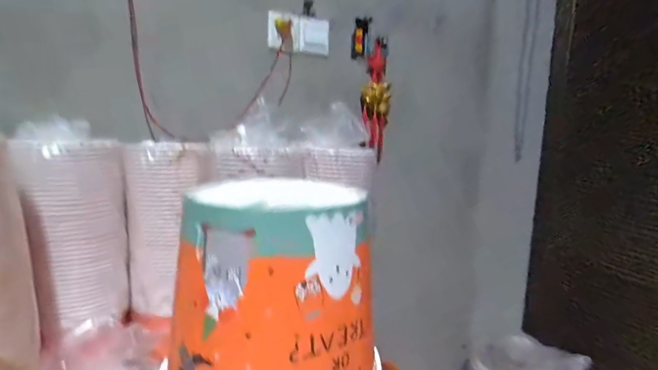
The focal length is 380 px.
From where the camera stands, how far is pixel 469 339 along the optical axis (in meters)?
1.432

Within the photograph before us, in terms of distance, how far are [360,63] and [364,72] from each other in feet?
0.103

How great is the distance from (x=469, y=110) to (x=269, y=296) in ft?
4.119

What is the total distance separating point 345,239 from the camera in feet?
0.788

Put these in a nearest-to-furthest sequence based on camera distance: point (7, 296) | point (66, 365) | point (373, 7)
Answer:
point (7, 296), point (66, 365), point (373, 7)

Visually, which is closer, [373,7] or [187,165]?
[187,165]

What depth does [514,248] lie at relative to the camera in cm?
145.9

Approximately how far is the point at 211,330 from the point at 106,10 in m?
0.776

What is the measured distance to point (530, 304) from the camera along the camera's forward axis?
4.868 feet

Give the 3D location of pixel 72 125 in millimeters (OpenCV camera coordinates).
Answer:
(-430, -100, 639)

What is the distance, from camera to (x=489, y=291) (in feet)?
4.801

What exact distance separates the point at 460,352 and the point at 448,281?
0.863ft

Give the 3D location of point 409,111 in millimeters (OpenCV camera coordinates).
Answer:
(321, -295, 1522)

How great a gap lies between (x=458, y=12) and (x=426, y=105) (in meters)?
0.376

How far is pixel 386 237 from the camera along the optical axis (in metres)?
1.619

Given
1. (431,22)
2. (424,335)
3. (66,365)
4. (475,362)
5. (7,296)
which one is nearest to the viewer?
(7,296)

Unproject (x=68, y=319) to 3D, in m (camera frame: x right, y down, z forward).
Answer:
(-0.425, 0.220, 0.623)

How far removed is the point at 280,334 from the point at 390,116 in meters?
1.383

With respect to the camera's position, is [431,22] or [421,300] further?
[421,300]

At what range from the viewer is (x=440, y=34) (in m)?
1.231

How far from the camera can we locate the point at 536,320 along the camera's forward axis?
139.7 cm

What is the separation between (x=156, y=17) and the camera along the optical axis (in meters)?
1.127
